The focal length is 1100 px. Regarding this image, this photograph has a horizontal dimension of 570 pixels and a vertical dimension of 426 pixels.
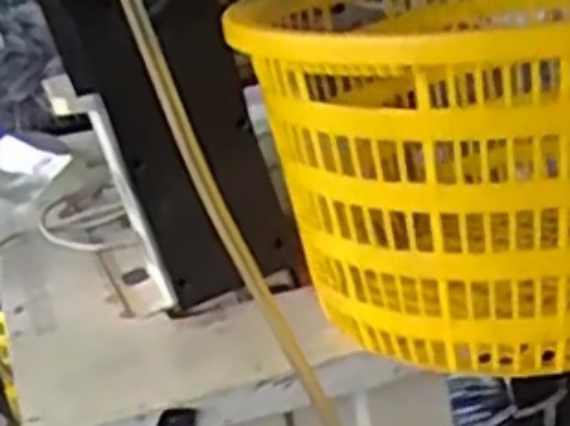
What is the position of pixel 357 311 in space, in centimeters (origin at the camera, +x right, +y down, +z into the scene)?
(6.2, 8.4, 92.8)

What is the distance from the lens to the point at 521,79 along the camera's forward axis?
0.76m

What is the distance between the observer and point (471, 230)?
819mm

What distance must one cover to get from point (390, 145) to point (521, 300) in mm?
157

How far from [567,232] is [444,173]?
104 mm

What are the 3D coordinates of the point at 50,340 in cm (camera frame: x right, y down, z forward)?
(-23.6, 12.9, 112.1)

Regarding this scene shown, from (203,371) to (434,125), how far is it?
13.68 inches

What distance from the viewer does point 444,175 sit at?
0.80m

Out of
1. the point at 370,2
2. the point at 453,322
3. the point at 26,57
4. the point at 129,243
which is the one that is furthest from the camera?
the point at 26,57

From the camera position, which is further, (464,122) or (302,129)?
(302,129)

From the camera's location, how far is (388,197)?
2.732 feet

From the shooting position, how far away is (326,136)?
85.8 centimetres

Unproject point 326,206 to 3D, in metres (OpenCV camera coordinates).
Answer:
(0.034, -0.005, 0.900)

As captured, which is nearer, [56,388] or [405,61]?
[405,61]

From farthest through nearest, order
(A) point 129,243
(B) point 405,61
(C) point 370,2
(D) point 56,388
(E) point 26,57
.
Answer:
1. (E) point 26,57
2. (A) point 129,243
3. (C) point 370,2
4. (D) point 56,388
5. (B) point 405,61

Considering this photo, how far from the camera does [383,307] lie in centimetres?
90.3

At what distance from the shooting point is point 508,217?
31.78 inches

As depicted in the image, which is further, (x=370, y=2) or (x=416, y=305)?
(x=370, y=2)

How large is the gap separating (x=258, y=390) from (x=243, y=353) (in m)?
0.06

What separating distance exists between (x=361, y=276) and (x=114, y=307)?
375mm

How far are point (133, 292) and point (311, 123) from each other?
1.328 ft

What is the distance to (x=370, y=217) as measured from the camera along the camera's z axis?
2.801ft

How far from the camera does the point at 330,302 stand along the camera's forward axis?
1.00 metres
